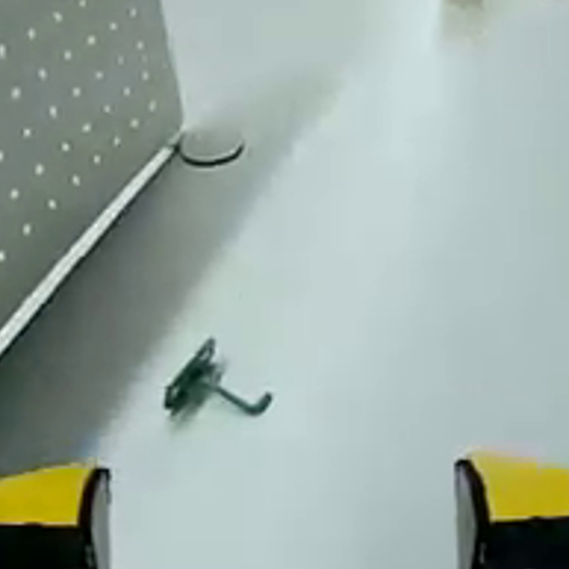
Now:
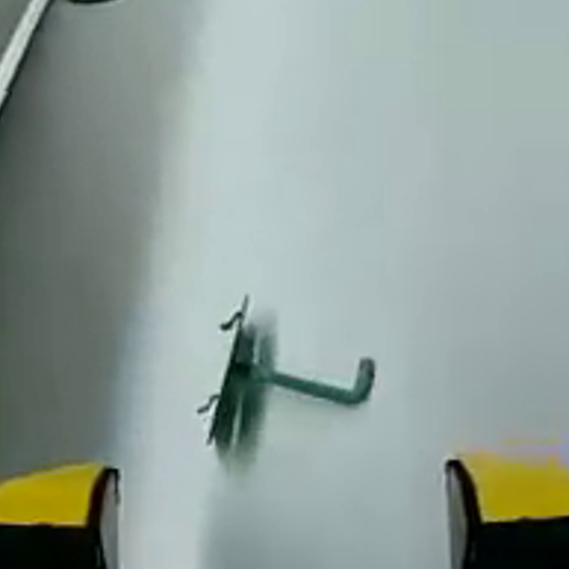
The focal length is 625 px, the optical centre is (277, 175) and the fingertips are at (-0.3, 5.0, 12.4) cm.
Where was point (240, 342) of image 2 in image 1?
[202, 361]
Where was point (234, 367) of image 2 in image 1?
[193, 369]
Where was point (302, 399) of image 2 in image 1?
[226, 404]
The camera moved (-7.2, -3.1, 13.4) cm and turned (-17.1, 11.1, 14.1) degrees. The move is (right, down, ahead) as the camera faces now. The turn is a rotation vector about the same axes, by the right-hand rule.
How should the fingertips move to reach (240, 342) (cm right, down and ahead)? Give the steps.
Match in image 1: (202, 361)
Lens distortion: small
With the camera's turn undone = (202, 361) rotated by (17.1, -11.1, -14.1) degrees = (107, 201)
Shift in y = 201 - 342 = -141 px
Pixels from centre = 201 - 175 = 26 px
Depth = (focal length * move down - pixels from centre * move ahead) / shift = (625 * (-3.1) - 26 * 13.4) / (-141) = (-1937.5 - 348.4) / (-141) = -2285.9 / (-141) = 16.2 cm
Right of the camera ≈ -1.0 cm
Down from the camera ≈ 4.5 cm
From the fingertips = (right, down, depth) - fingertips = (-1.0, 4.5, 16.2) - (-0.3, 5.0, 12.4) = (-0.7, -0.5, 3.8) cm
Between the fingers? no
